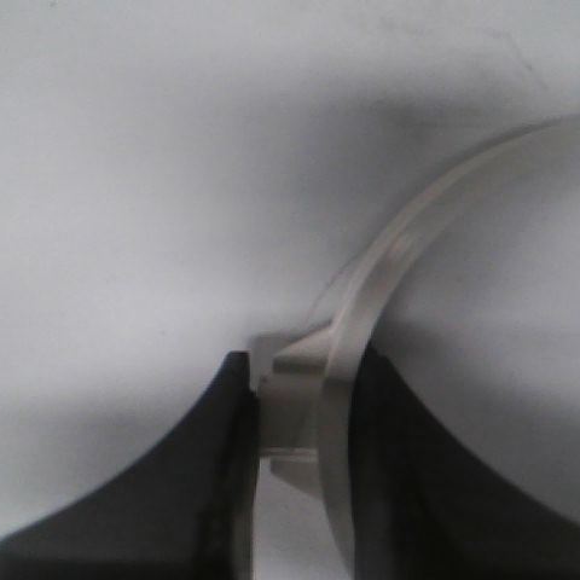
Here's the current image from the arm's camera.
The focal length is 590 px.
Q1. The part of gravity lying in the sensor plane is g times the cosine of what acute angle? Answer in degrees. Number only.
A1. 80

